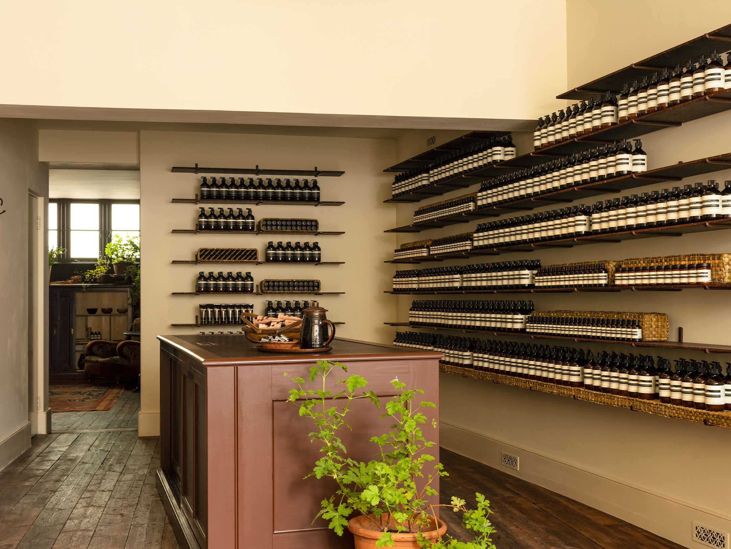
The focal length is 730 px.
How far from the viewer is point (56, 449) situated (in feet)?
20.9

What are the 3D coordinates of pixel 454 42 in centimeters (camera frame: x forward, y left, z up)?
(482, -59, 153)

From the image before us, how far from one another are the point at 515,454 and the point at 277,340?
2.77m

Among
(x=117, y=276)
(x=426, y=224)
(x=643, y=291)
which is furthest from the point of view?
(x=117, y=276)

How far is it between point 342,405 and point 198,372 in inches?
26.3

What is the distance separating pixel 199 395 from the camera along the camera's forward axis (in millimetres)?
3300

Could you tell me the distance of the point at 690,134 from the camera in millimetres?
3886

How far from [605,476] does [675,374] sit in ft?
3.73

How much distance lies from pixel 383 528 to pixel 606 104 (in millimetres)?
2669

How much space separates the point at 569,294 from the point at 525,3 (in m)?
1.99

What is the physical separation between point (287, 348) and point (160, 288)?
411 centimetres

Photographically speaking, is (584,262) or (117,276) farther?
(117,276)

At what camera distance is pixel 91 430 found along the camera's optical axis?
7.33 m

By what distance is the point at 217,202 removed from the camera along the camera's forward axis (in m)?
7.21

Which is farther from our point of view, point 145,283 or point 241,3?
point 145,283

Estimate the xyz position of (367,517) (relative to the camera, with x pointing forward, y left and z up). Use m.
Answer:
(2.95, -0.01, -0.98)

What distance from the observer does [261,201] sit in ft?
23.5

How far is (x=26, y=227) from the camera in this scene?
21.1ft

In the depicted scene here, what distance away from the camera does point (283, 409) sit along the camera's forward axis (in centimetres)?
309

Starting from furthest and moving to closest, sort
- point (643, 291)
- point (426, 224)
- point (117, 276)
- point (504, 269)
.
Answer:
point (117, 276) → point (426, 224) → point (504, 269) → point (643, 291)

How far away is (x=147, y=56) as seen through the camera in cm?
444

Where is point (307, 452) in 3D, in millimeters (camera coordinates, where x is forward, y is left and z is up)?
(3121, 247, -762)
